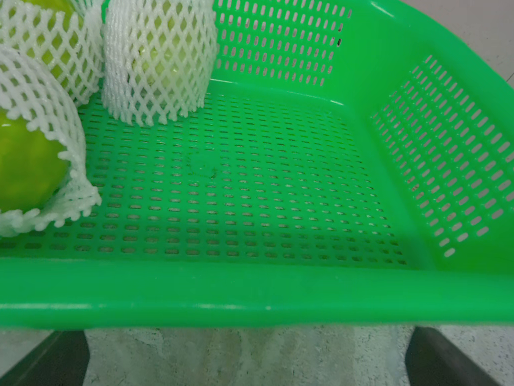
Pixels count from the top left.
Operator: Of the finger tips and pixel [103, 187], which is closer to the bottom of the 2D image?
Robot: the finger tips
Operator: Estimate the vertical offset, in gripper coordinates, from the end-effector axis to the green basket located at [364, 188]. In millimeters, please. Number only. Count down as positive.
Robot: 50
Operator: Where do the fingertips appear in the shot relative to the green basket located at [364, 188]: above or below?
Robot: below
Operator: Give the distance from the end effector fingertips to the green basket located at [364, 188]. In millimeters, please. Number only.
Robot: 183
